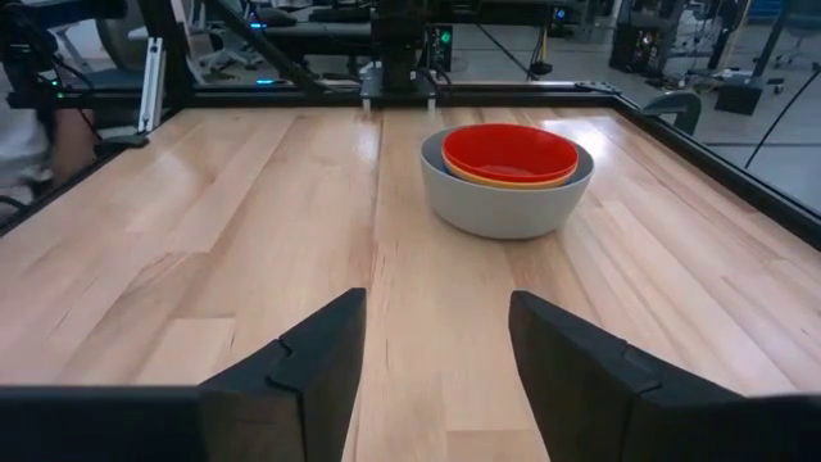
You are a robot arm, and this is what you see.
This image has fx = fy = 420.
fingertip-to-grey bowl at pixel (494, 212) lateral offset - Right 0.063 meters
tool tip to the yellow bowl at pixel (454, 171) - 0.261 meters
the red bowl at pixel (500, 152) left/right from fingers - Right 0.085 meters
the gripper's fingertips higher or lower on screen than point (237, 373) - Higher
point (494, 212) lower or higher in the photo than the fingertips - Higher
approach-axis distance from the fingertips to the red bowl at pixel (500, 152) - 0.335 meters
